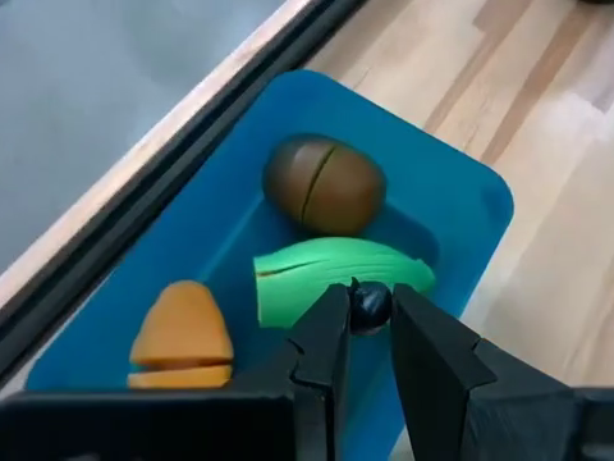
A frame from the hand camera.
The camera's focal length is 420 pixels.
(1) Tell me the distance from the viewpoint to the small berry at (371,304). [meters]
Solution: approximately 0.099 meters
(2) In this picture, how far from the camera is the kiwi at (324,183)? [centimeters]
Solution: approximately 20.6 centimeters
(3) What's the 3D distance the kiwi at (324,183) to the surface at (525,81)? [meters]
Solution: approximately 0.184 meters
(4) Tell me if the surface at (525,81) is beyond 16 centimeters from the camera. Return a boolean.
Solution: true
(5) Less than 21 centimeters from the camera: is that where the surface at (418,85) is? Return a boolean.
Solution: false
